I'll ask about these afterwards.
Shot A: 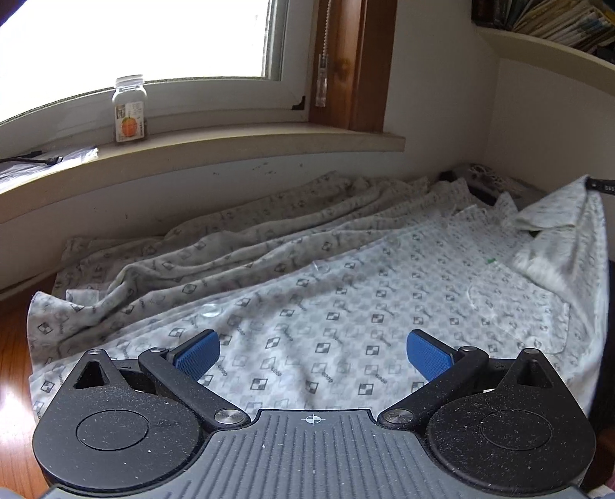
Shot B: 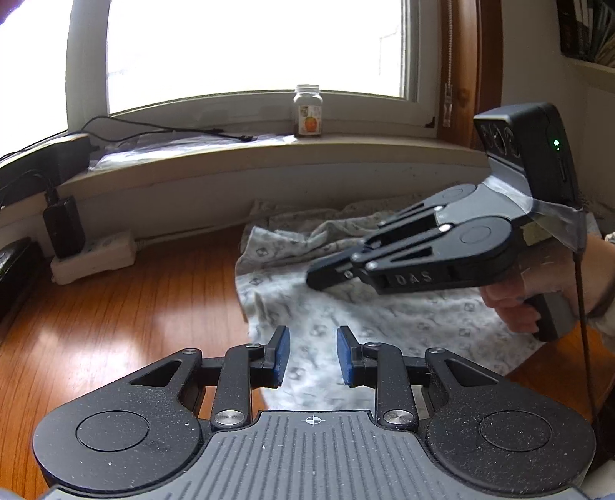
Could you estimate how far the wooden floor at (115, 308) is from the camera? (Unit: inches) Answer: It's about 9 inches away.
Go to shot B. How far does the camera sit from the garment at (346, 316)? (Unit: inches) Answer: The garment at (346, 316) sits about 9 inches away.
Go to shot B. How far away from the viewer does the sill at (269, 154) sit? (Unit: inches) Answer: It's about 13 inches away.
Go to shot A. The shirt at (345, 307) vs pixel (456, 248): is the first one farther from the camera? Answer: No
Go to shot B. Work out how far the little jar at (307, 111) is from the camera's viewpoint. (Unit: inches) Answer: Depth: 15 inches.
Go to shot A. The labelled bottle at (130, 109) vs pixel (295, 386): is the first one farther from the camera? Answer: Yes
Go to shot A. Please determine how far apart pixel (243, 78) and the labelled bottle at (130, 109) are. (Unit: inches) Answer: roughly 8 inches
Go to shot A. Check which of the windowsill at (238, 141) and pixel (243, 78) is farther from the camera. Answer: Pixel (243, 78) is farther.
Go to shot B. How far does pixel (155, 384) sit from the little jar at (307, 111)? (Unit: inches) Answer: I'd say 16 inches.
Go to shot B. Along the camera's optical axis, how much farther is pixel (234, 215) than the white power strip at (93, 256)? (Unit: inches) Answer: About 5 inches further away.
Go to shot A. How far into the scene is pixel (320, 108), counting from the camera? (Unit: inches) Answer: 17 inches.
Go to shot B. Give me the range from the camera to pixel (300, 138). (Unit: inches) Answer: Depth: 15 inches.
